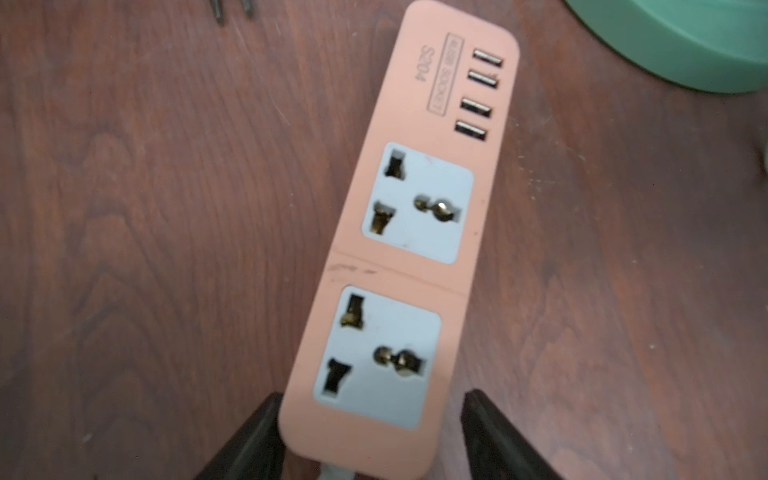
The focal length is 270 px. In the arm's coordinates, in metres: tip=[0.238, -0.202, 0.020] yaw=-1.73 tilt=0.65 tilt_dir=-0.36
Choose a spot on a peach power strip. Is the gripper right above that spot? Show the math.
Peach power strip: pixel (366, 392)
Where the gripper would land: (379, 395)
Offset right in the picture ≈ -0.007 m
Offset up in the picture ≈ 0.008 m
Picture right, in the arm's axes = (cos(yaw), sin(yaw)) = (cos(-1.73), sin(-1.73)) = (-0.159, -0.987)
Picture up, in the arm's axes = (-sin(yaw), cos(yaw)) = (0.987, -0.159)
Move = offset right × picture right + offset up × picture up = -0.007 × (-0.159, -0.987) + 0.008 × (0.987, -0.159) = (0.009, 0.006) m
Target = tip + move = (0.238, -0.202) + (0.009, 0.006) = (0.247, -0.196) m
Distance to move = √(0.009² + 0.006²) = 0.011 m
Lined up (within 0.02 m)? 0.011 < 0.02, so yes
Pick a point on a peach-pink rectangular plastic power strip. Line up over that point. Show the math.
Peach-pink rectangular plastic power strip: pixel (449, 79)
Where the gripper would land: (379, 395)
Offset right in the picture ≈ 0.023 m
Offset up in the picture ≈ 0.106 m
Picture right, in the arm's axes = (cos(yaw), sin(yaw)) = (cos(-1.73), sin(-1.73)) = (-0.159, -0.987)
Picture up, in the arm's axes = (-sin(yaw), cos(yaw)) = (0.987, -0.159)
Move = offset right × picture right + offset up × picture up = 0.023 × (-0.159, -0.987) + 0.106 × (0.987, -0.159) = (0.101, -0.040) m
Target = tip + move = (0.238, -0.202) + (0.101, -0.040) = (0.339, -0.242) m
Distance to move = √(0.101² + (-0.040)²) = 0.109 m
Already lined up (within 0.02 m)? 0.109 ≥ 0.02, so no
